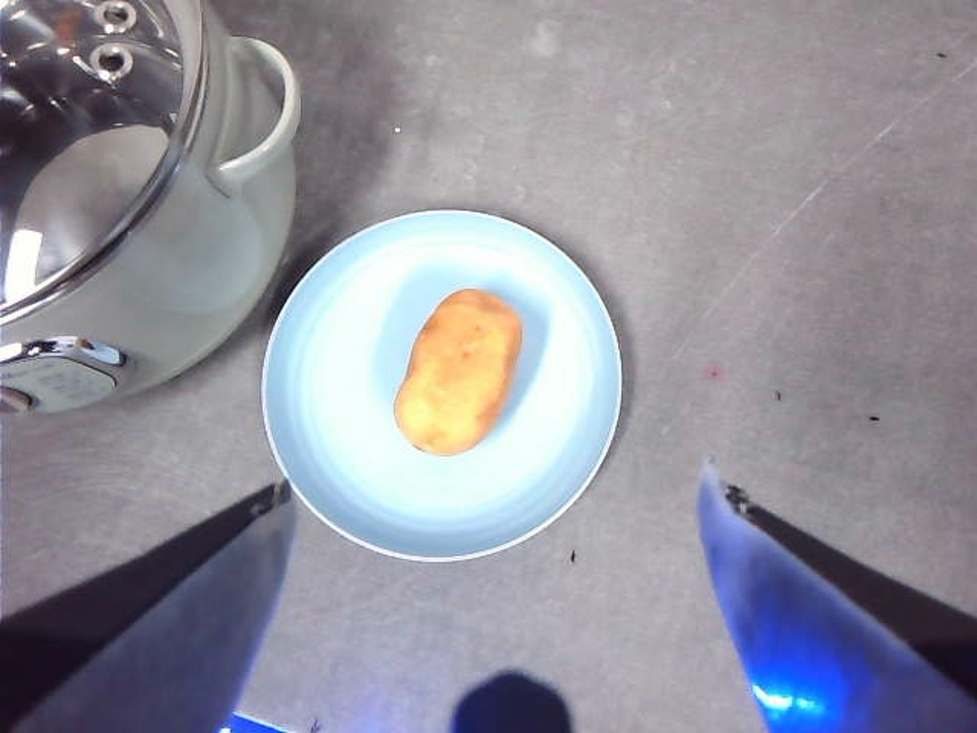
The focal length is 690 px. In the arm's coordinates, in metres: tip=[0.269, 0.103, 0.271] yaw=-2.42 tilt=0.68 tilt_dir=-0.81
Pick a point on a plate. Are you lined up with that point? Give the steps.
Plate: pixel (405, 503)
Going straight down, the gripper lands at: (512, 552)
Offset right in the image: about -0.061 m
Offset up in the image: about 0.026 m
Image right, in the arm's axes = (cos(yaw), sin(yaw)) = (cos(-2.42), sin(-2.42)) = (-0.751, -0.661)
Image up, in the arm's axes = (-sin(yaw), cos(yaw)) = (0.661, -0.751)
Move = offset right * image right + offset up * image up = -0.061 * (-0.751, -0.661) + 0.026 * (0.661, -0.751) = (0.063, 0.021) m
Goal = tip + move = (0.269, 0.103) + (0.063, 0.021) = (0.332, 0.124) m
Length of the move = sqrt(0.063^2 + 0.021^2) = 0.066 m
Lined up (within 0.02 m)? 0.066 >= 0.02, so no
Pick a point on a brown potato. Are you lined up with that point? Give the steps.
Brown potato: pixel (455, 385)
Going straight down, the gripper lands at: (512, 552)
Offset right in the image: about -0.029 m
Offset up in the image: about 0.079 m
Image right, in the arm's axes = (cos(yaw), sin(yaw)) = (cos(-2.42), sin(-2.42)) = (-0.751, -0.661)
Image up, in the arm's axes = (-sin(yaw), cos(yaw)) = (0.661, -0.751)
Move = offset right * image right + offset up * image up = -0.029 * (-0.751, -0.661) + 0.079 * (0.661, -0.751) = (0.074, -0.040) m
Goal = tip + move = (0.269, 0.103) + (0.074, -0.040) = (0.343, 0.063) m
Length of the move = sqrt(0.074^2 + (-0.040)^2) = 0.084 m
Lined up (within 0.02 m)? 0.084 >= 0.02, so no
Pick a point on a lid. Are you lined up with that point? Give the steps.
Lid: pixel (99, 77)
Going straight down, the gripper lands at: (512, 552)
Offset right in the image: about -0.245 m
Offset up in the image: about 0.268 m
Image right, in the arm's axes = (cos(yaw), sin(yaw)) = (cos(-2.42), sin(-2.42)) = (-0.751, -0.661)
Image up, in the arm's axes = (-sin(yaw), cos(yaw)) = (0.661, -0.751)
Move = offset right * image right + offset up * image up = -0.245 * (-0.751, -0.661) + 0.268 * (0.661, -0.751) = (0.361, -0.039) m
Goal = tip + move = (0.269, 0.103) + (0.361, -0.039) = (0.630, 0.064) m
Length of the move = sqrt(0.361^2 + (-0.039)^2) = 0.363 m
Lined up (within 0.02 m)? 0.363 >= 0.02, so no
